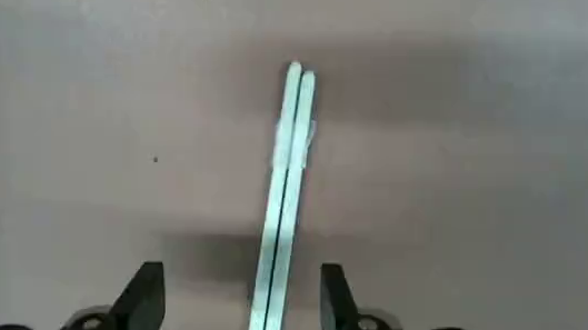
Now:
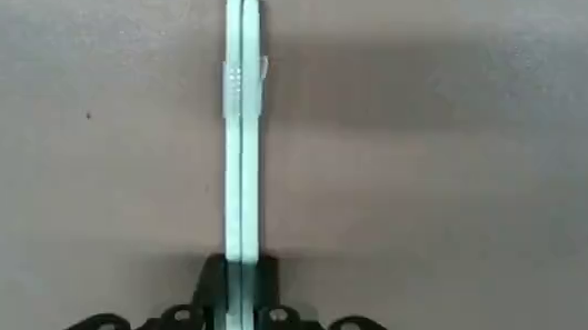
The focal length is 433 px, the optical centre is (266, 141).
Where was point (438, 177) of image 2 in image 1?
[449, 218]
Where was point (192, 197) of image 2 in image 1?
[241, 228]
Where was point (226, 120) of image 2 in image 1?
[273, 168]
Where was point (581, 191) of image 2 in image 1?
[571, 233]
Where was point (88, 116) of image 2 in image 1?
[155, 158]
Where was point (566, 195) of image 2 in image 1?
[558, 236]
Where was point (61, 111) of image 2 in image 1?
[133, 154]
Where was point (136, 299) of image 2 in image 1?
[188, 311]
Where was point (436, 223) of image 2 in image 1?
[446, 256]
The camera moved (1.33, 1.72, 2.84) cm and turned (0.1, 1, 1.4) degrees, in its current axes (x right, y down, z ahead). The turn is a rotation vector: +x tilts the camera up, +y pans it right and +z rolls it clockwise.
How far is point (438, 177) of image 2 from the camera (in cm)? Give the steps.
Same point in image 1: (449, 218)
Lens distortion: small
Without the rotation = (449, 218) rotated by (-0.1, -1, -1.4) degrees = (442, 214)
Parallax in y = 214 − 177 = 37 px
Pixels from centre = 214 − 141 = 73 px
Depth = (focal length × move down − pixels from centre × move ahead) / parallax = (433 × 1.72 − 73 × 2.84) / 37 = (744.76 − 207.32) / 37 = 537.44 / 37 = 14.5 cm
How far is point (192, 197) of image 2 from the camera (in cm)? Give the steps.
Same point in image 1: (241, 228)
Lens distortion: small
Without the rotation = (241, 228) rotated by (-0.1, -1, -1.4) degrees = (236, 230)
Parallax in x = 236 − 192 = 44 px
Pixels from centre = 236 − 266 = -30 px
Depth = (focal length × move right − pixels from centre × move ahead) / parallax = (433 × 1.33 − (-30) × 2.84) / 44 = (575.89 − (-85.2)) / 44 = 661.09 / 44 = 15.0 cm
